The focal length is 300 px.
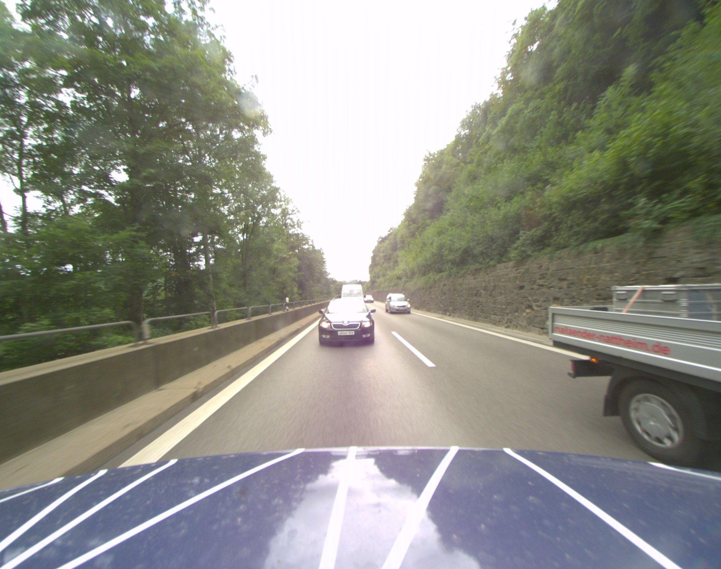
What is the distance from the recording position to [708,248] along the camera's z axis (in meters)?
2.26

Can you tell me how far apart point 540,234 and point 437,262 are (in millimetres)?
13230

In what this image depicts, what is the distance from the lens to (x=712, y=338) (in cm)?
215

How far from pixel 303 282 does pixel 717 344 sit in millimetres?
51630

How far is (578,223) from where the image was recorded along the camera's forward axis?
9.39 m

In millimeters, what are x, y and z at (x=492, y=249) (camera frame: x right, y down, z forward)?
(6689, -1738, 15466)

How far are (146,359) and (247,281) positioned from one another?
29.6 m

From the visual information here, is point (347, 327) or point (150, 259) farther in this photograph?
point (150, 259)

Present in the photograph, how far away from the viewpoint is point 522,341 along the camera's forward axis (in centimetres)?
437

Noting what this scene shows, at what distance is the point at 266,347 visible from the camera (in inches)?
356

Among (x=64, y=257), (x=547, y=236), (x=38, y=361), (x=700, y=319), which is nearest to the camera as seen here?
(x=700, y=319)

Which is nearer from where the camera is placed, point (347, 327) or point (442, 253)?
point (347, 327)

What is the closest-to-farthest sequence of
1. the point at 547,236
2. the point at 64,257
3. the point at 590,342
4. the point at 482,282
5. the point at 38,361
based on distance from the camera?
1. the point at 590,342
2. the point at 64,257
3. the point at 38,361
4. the point at 547,236
5. the point at 482,282

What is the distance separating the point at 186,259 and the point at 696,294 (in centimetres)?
2504

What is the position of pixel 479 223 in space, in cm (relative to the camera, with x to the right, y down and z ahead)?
(673, -343, 1726)

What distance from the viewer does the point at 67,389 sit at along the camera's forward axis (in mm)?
3185

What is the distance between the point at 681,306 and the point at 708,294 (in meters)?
0.19

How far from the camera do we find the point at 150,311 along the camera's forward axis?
19014 millimetres

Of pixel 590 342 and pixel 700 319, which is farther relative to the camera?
pixel 590 342

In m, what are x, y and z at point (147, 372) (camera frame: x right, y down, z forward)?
(-3.24, 1.34, 4.42)

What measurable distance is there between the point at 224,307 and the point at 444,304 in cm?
1477

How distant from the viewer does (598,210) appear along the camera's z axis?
9.18 m

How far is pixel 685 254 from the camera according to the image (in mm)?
2373
